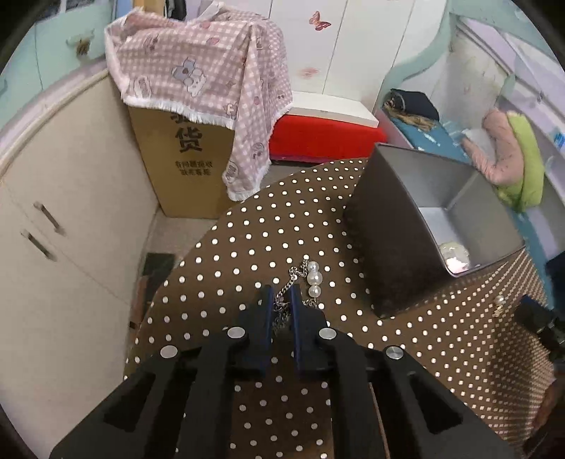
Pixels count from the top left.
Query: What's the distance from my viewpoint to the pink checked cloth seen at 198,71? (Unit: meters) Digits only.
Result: 0.426
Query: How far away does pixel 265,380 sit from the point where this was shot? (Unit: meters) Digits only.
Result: 0.102
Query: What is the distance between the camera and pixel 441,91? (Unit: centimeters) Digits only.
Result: 101.8
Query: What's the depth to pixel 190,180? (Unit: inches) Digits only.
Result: 32.0
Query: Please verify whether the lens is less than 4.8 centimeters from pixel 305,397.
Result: No
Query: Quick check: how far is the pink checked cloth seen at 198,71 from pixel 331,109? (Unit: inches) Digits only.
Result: 32.1
